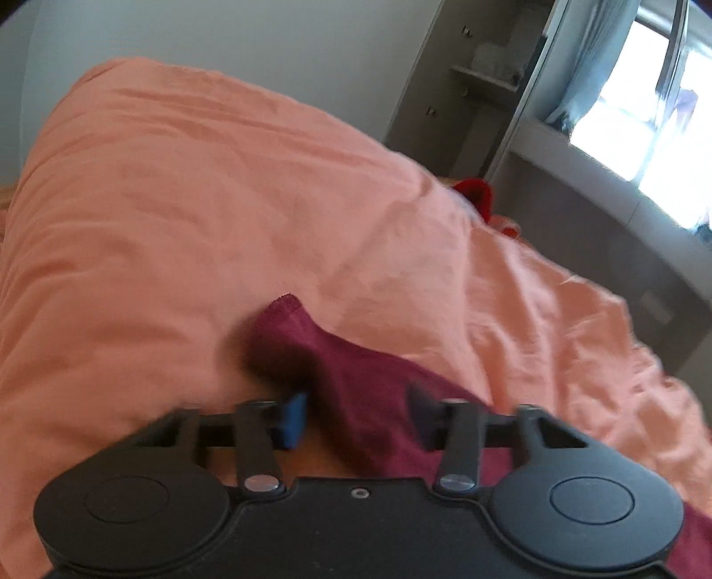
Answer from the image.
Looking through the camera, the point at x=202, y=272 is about 17.0 centimeters away.
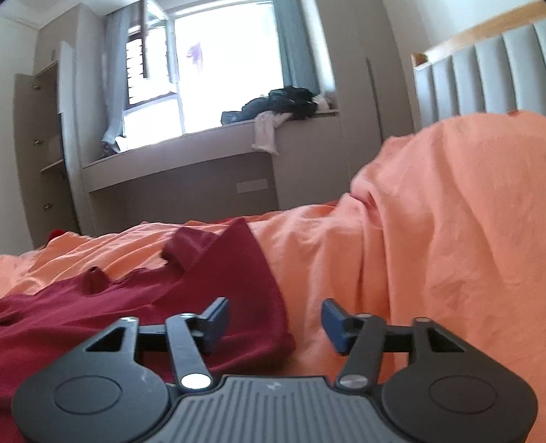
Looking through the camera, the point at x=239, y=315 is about 19.7 centimeters away.
